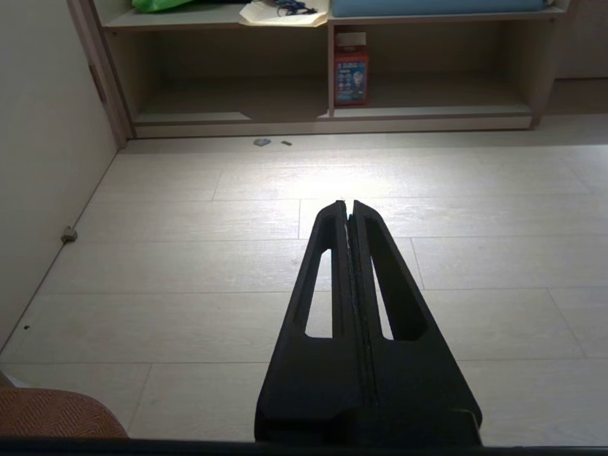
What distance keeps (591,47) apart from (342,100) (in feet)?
4.09

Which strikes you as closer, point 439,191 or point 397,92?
point 439,191

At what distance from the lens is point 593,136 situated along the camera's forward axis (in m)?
1.53

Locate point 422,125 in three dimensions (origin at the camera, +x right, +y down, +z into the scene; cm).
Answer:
(46.6, -40.3, 159.6)

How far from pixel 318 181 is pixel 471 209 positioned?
487 mm

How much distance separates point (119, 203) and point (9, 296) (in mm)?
429

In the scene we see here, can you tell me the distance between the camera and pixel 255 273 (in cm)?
105.4

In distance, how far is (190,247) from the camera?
45.08 inches

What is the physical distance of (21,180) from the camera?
105.2 cm

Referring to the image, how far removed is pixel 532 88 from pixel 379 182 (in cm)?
76.8

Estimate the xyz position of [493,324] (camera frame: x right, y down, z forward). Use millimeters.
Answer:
(421, 214, 898)

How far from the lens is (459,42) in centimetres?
184.3

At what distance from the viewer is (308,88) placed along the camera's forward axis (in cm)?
180.8

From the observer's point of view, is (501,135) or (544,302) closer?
(544,302)

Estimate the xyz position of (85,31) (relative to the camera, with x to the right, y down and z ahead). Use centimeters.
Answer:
(-71.4, -64.1, 135.3)

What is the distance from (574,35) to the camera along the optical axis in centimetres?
183.3

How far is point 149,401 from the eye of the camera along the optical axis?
81.0 centimetres

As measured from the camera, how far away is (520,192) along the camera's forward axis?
1275 millimetres

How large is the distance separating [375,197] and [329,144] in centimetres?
39.0

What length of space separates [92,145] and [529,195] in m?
1.43

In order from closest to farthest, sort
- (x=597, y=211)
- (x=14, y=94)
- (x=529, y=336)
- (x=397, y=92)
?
(x=529, y=336)
(x=14, y=94)
(x=597, y=211)
(x=397, y=92)

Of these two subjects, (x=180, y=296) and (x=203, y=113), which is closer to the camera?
(x=180, y=296)

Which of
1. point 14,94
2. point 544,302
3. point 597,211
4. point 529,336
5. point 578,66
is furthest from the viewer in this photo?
point 578,66
